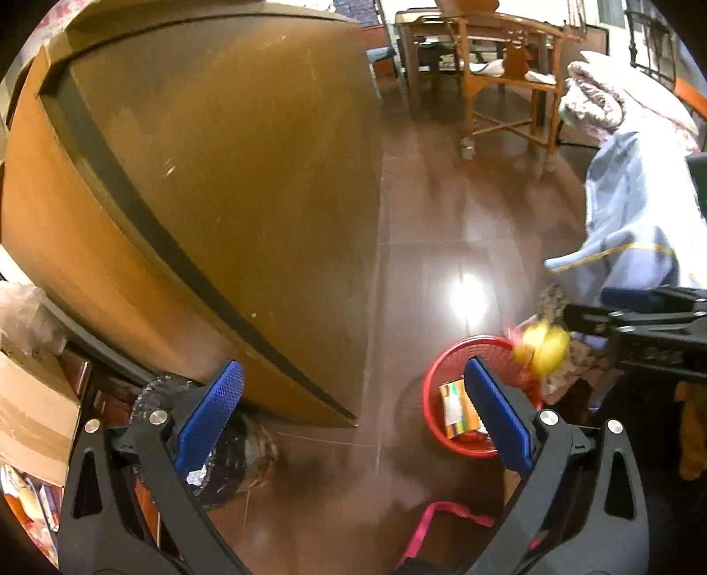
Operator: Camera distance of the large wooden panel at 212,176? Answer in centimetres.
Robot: ~13.9cm
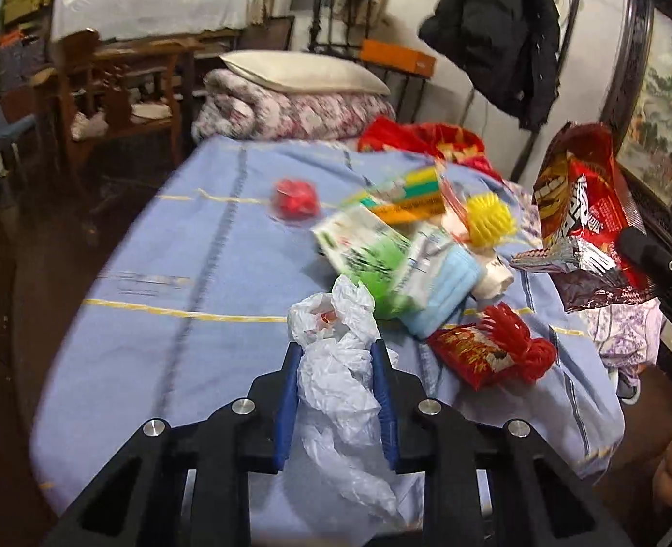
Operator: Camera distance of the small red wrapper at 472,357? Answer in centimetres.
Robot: ~17.2cm
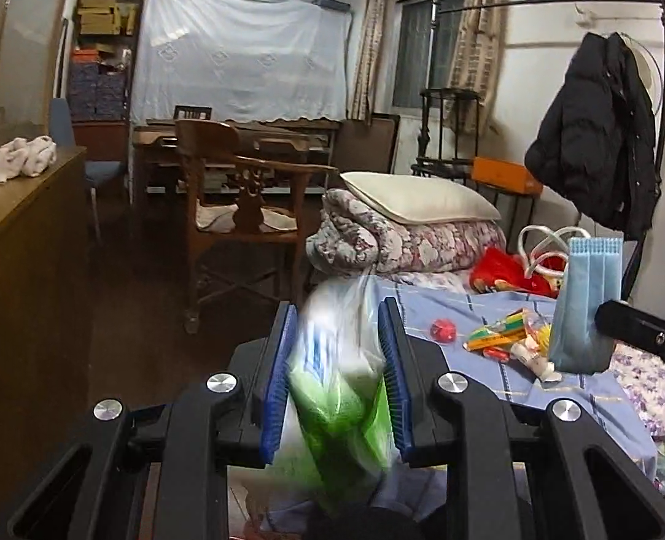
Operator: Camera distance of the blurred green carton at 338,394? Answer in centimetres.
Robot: ~9.7cm
